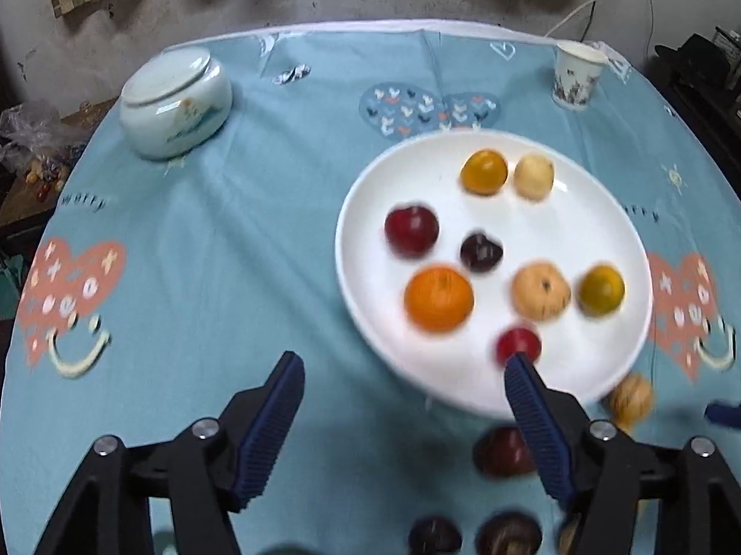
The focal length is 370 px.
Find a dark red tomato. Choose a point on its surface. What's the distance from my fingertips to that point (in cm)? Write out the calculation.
Where the fingertips would meet: at (402, 356), depth ≈ 13.1 cm
Dark red tomato: at (411, 228), depth ≈ 25.6 cm
Forward = object depth − fingertip depth = 25.6 − 13.1 = 12.5 cm
Right of the fingertips ≈ 0.6 cm
Down from the fingertips ≈ -5.7 cm
Straight-line distance = √(forward² + right² + down²) = √(12.5² + 0.6² + (-5.7)²) = 13.8 cm
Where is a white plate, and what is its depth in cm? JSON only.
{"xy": [577, 228], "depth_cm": 30.9}
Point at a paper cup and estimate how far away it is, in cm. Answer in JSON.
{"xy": [581, 65], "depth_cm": 37.5}
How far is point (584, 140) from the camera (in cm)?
39.4
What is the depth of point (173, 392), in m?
0.21
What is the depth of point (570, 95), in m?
0.41
